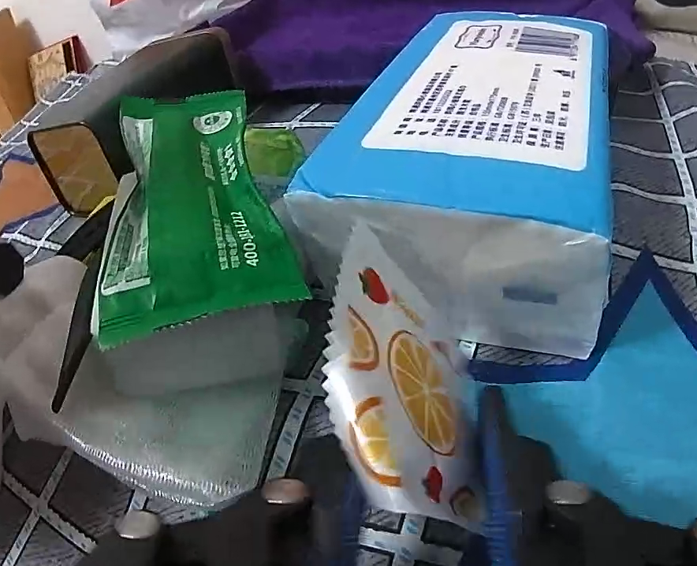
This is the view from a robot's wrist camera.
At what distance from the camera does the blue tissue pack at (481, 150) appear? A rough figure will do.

124 mm.

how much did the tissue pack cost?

can't tell from the photo

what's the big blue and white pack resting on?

a dark patterned cloth

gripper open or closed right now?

partly closed, around a small packet

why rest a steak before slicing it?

Resting lets the juices settle back into the meat so fewer run out when you cut it.

